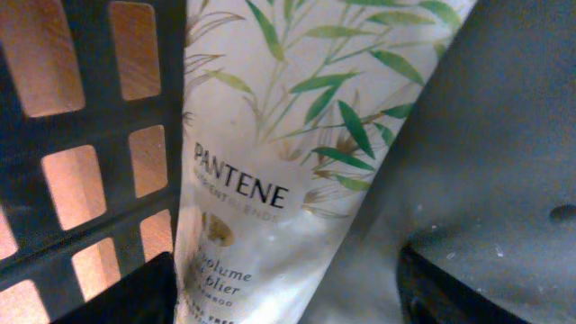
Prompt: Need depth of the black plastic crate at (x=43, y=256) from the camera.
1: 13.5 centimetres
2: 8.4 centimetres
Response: 2

